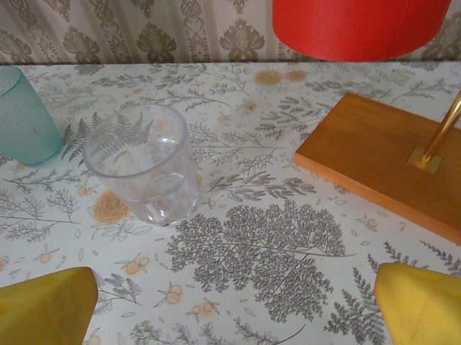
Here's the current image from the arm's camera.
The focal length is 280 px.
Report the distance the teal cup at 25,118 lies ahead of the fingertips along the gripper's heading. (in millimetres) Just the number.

223

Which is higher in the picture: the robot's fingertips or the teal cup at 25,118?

the teal cup at 25,118

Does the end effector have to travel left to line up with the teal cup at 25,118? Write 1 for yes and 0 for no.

1

